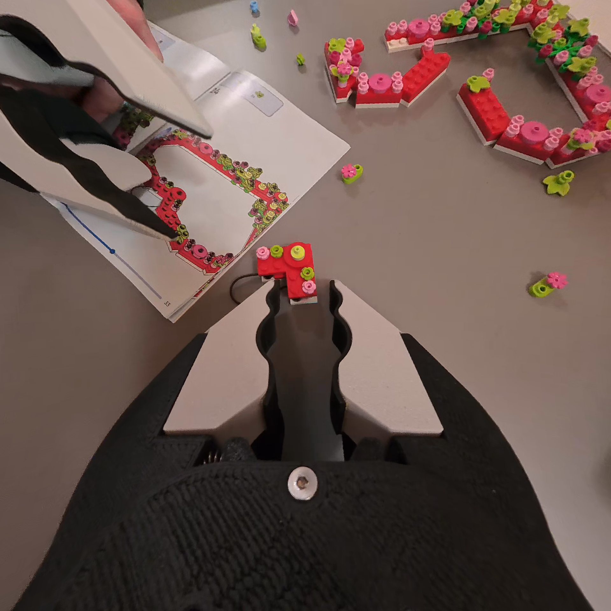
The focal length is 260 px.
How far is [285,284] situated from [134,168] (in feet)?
0.38

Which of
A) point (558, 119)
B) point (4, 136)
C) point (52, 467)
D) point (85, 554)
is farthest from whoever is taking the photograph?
point (558, 119)

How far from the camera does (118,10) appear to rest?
0.354 ft

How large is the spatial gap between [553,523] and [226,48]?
15.06 inches

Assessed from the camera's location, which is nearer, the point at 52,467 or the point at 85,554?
the point at 85,554

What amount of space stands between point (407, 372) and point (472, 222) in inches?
5.32

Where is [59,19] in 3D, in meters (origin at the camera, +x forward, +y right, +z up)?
(0.085, -0.081, 0.095)

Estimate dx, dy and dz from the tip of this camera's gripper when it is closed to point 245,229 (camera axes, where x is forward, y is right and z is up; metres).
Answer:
(0.016, -0.040, 0.037)

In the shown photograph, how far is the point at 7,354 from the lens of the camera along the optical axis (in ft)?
0.50

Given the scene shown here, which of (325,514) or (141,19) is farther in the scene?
(141,19)

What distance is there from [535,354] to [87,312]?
26.2cm

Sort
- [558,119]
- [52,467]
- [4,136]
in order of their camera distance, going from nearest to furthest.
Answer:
[4,136], [52,467], [558,119]

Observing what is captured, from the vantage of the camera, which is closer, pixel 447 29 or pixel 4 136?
pixel 4 136

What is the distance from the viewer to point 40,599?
40 mm

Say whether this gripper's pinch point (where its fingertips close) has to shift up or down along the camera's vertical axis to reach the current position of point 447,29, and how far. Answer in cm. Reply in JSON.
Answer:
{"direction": "up", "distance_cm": 20.2}

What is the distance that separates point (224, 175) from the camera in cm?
18.1

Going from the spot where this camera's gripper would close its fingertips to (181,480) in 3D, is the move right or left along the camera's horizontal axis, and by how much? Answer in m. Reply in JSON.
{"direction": "left", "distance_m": 0.024}

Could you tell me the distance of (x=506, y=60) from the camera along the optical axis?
0.658 feet

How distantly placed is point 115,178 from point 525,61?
1.001 ft

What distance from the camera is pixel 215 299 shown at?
6.19 inches

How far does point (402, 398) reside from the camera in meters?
0.07

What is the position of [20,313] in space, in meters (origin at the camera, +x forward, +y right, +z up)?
(0.160, -0.178, -0.005)

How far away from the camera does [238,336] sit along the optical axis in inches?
3.69

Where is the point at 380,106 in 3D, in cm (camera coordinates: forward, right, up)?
(19.3, 5.6, 15.0)

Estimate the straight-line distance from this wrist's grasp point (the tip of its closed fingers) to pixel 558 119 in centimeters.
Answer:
21.8

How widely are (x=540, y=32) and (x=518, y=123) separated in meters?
0.09

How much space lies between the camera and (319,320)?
0.15 metres
